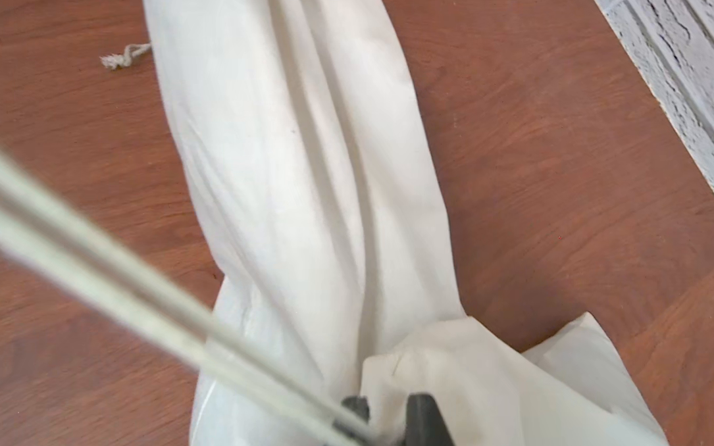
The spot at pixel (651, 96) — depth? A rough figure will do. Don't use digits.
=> forty-four centimetres
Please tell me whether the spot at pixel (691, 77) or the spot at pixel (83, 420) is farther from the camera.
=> the spot at pixel (691, 77)
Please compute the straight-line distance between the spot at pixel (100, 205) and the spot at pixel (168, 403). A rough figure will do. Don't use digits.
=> eleven centimetres
